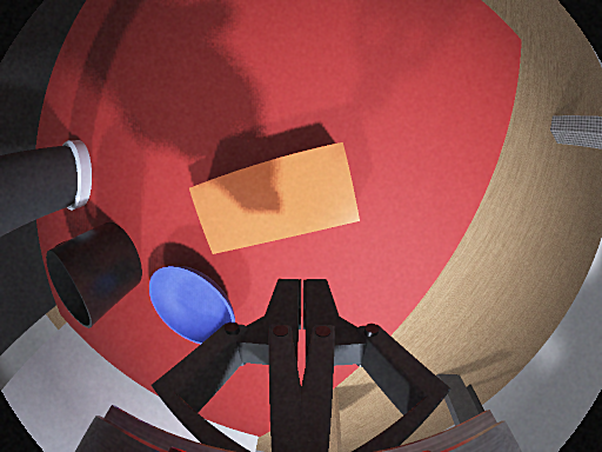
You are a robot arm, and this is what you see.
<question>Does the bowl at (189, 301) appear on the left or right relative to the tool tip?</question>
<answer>It's left for the bowl at (189, 301).</answer>
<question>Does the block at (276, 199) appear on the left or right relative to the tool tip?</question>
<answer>It's left for the block at (276, 199).</answer>
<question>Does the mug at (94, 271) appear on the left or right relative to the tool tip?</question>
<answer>It's left for the mug at (94, 271).</answer>
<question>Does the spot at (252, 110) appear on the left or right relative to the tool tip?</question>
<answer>It's left for the spot at (252, 110).</answer>
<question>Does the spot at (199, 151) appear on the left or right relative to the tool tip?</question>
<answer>It's left for the spot at (199, 151).</answer>
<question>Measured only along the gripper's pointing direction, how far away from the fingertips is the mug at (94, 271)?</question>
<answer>Approximately 1.0 in.</answer>
